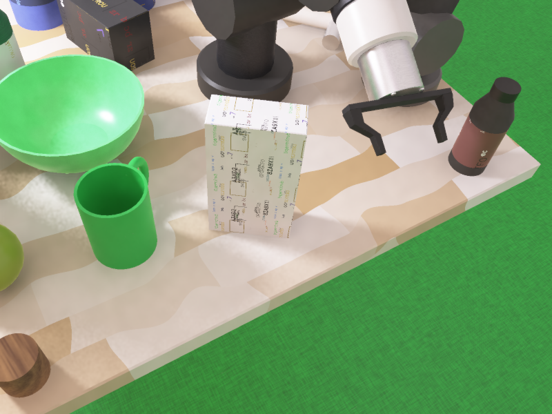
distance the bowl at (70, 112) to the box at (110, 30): 118 mm.
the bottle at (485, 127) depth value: 601 mm.
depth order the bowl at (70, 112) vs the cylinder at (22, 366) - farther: The bowl.
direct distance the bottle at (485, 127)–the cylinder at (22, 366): 533 mm.
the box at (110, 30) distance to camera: 667 mm.
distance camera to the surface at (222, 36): 622 mm.
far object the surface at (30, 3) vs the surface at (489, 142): The surface at (30, 3).
